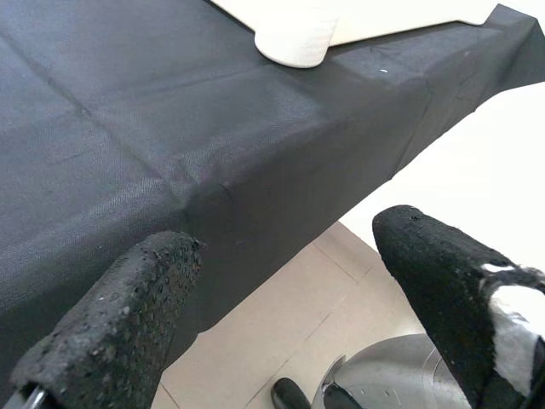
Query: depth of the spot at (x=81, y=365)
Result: 5.4 centimetres
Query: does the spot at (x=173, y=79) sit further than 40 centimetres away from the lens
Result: no
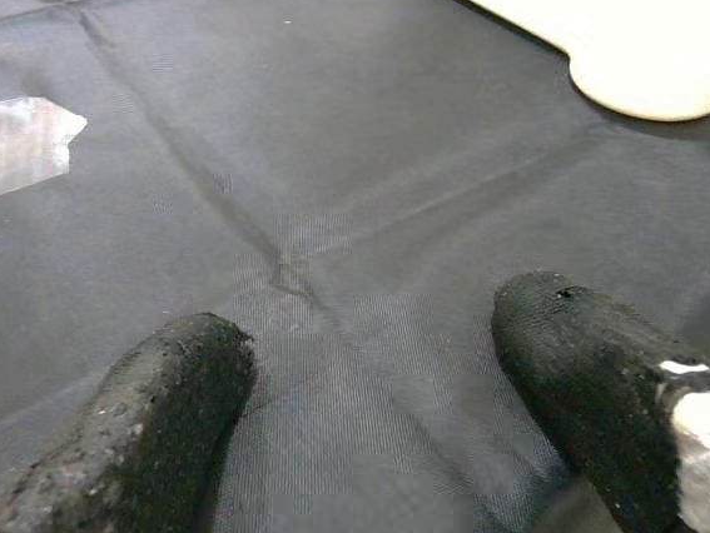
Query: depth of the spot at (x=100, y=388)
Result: 6.9 centimetres
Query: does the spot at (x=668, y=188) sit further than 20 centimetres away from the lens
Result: no
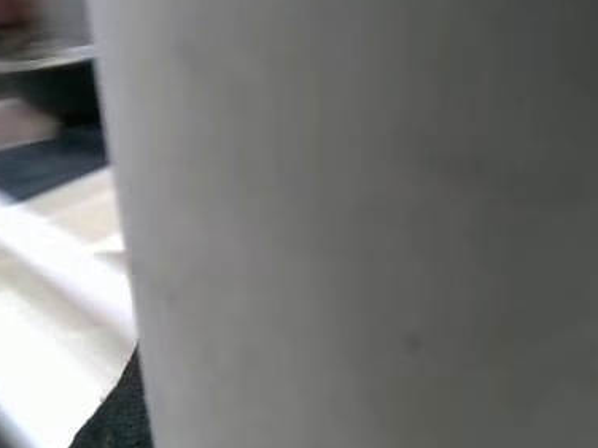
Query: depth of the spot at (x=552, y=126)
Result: 4.2 centimetres
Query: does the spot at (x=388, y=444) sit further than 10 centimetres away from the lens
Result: no
